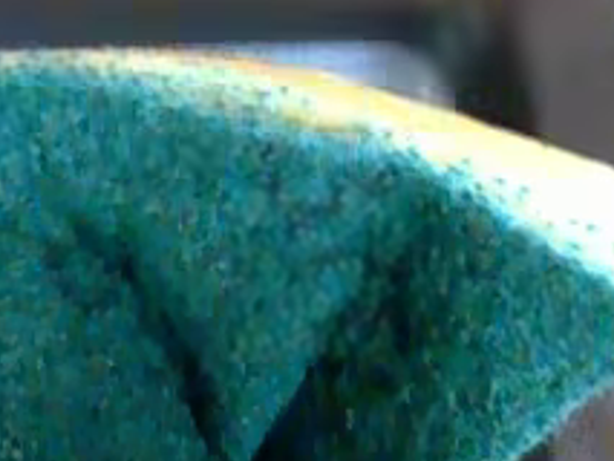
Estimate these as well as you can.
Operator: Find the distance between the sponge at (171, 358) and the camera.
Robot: 8.6 centimetres.
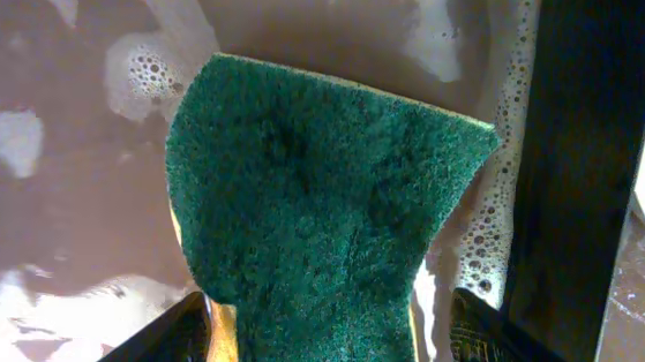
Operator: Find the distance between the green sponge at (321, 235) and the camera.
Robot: 9.0 centimetres.
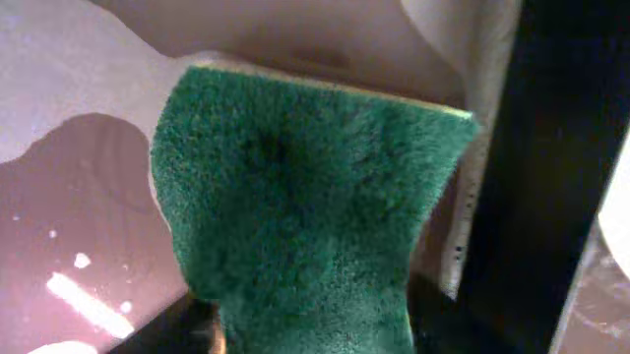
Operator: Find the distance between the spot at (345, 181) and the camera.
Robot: 7.5 centimetres.
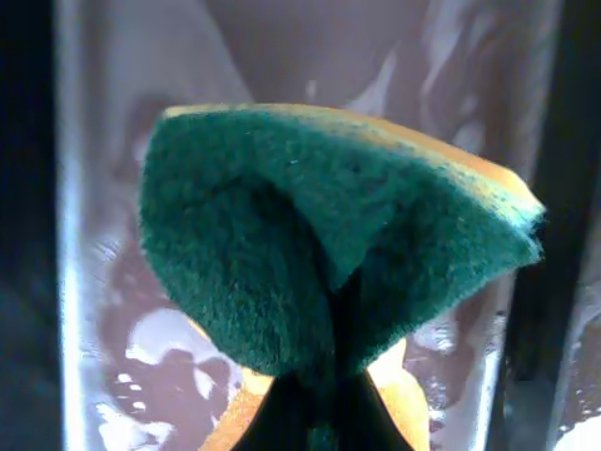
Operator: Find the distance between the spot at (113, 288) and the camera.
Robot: 17.0 centimetres.
